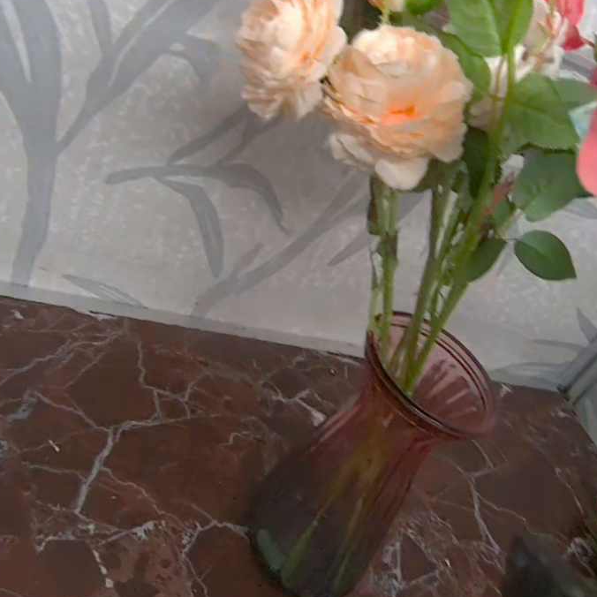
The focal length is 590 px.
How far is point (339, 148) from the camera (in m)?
0.317
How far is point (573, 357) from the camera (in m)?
0.901
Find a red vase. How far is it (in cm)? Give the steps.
Position in the image: (325, 505)
Edge pixels: (267, 569), (462, 344)
Size in pixels = √((462 - 267)² + (569 - 344)²) = 298 px
True size ≈ 22.4 cm
Depth = focal length · true size / size in pixels = 590 · 22.4 / 298 = 44.3 cm
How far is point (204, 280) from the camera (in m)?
0.687
